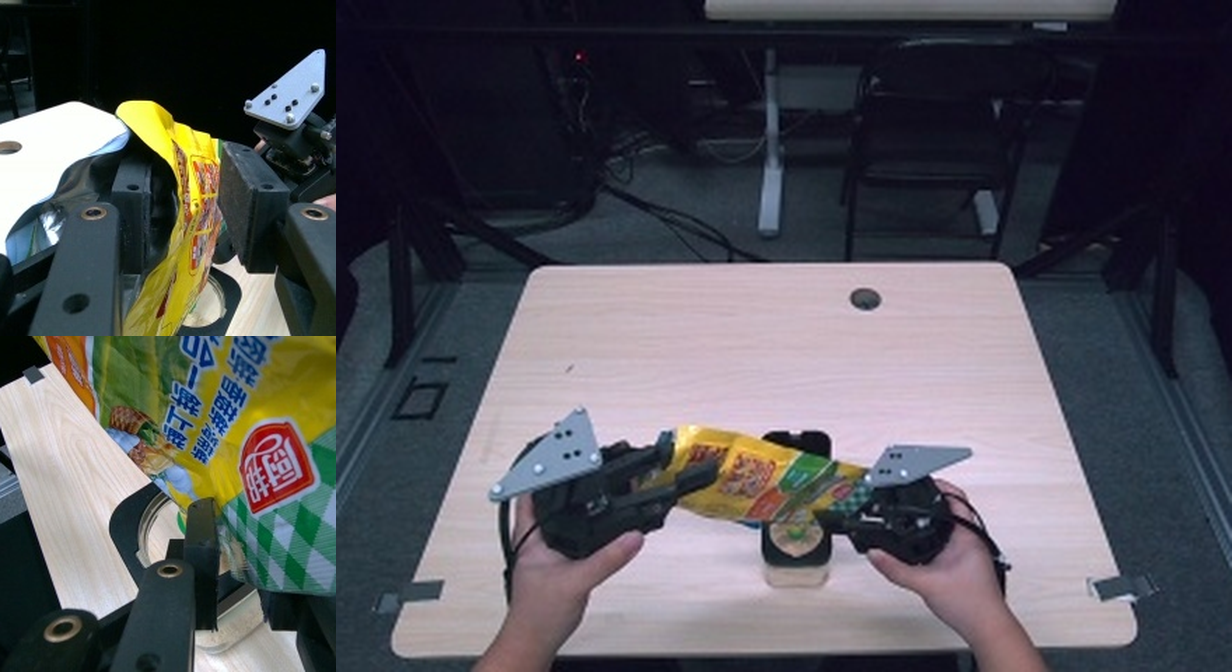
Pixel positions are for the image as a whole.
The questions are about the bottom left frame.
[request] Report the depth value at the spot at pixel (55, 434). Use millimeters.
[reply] 363 millimeters
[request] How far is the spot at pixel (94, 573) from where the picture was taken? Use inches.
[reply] 9 inches
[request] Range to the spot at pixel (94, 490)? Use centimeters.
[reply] 29 centimeters
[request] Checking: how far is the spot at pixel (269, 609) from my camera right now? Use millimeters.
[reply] 77 millimeters
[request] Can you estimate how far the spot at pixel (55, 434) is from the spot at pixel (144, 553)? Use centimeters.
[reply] 27 centimeters
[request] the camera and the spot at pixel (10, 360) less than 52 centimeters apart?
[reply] no
